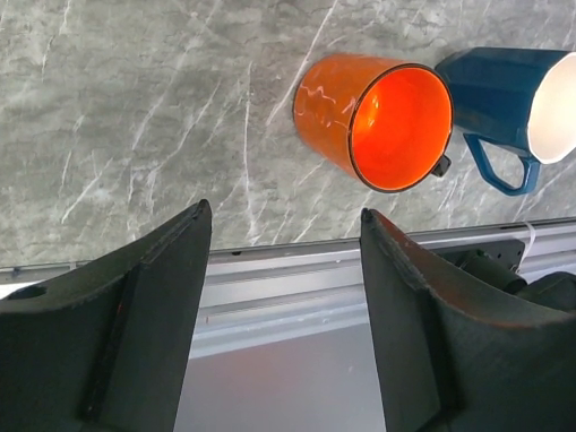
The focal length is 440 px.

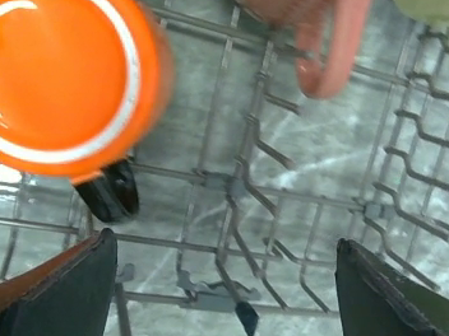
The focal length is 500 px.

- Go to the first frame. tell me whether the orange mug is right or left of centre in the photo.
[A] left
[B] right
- [B]
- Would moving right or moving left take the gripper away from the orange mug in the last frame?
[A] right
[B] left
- [A]
